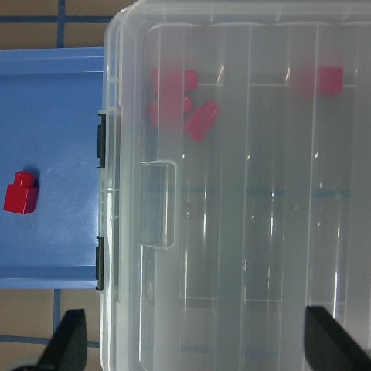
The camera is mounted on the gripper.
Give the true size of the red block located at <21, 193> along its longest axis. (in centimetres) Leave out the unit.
6.0
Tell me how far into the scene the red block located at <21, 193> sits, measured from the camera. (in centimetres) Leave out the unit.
49.1
